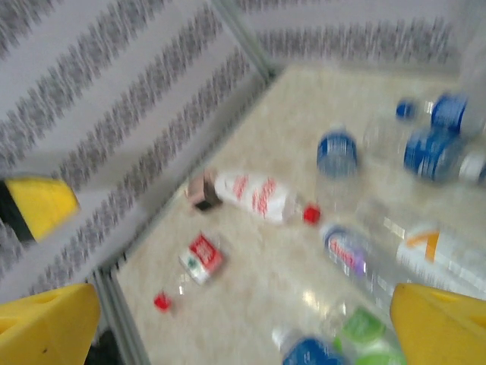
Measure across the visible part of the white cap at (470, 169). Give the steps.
Real size ≈ 3.8 cm
Edge pixels: (465, 180), (479, 152)
Size in pixels = √((479 - 465)² + (180 - 152)²) = 31 px
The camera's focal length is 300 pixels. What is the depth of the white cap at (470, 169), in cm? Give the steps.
Distance = focal length · real size / size in pixels = 300 · 3.8 / 31 = 36.8 cm
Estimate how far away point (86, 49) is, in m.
0.62
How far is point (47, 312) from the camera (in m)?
0.07
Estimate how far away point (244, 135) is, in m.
0.75
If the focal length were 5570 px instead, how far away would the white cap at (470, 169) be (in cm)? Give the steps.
Distance = focal length · real size / size in pixels = 5570 · 3.8 / 31 = 682.8 cm
